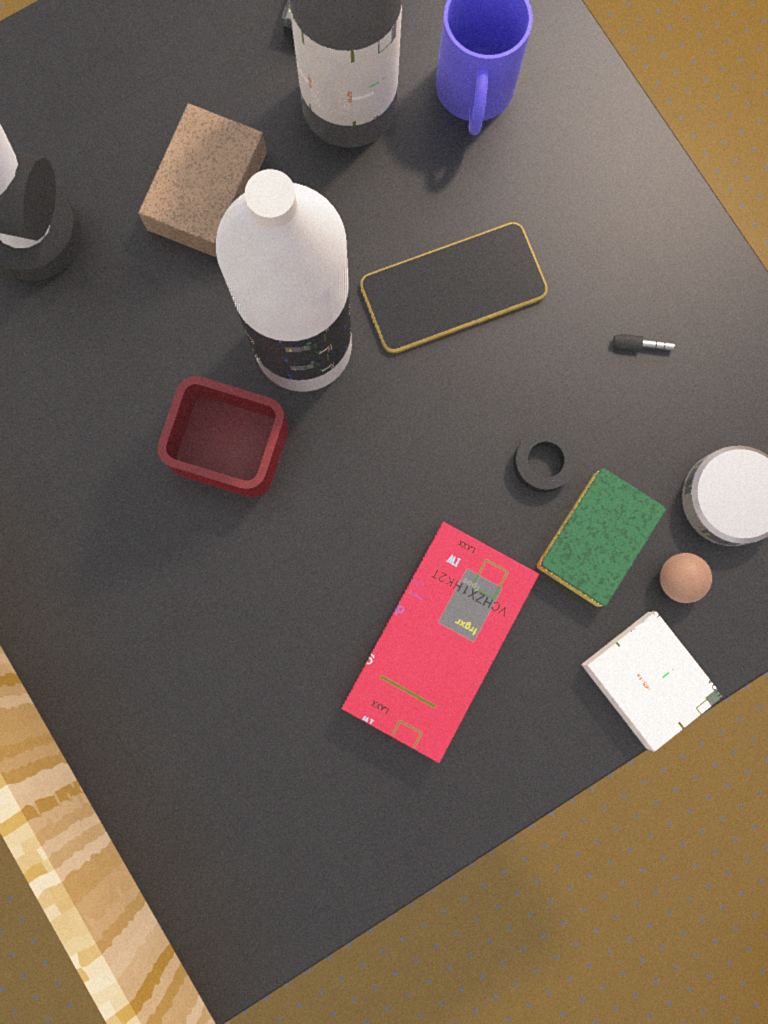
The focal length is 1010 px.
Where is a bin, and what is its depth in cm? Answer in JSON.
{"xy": [223, 436], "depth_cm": 89.6}
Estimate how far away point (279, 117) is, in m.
0.936
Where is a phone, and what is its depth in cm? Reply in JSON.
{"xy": [453, 287], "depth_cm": 91.0}
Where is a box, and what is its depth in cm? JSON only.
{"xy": [201, 177], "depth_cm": 88.7}
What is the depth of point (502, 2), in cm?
87.1
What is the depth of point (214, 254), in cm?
91.2
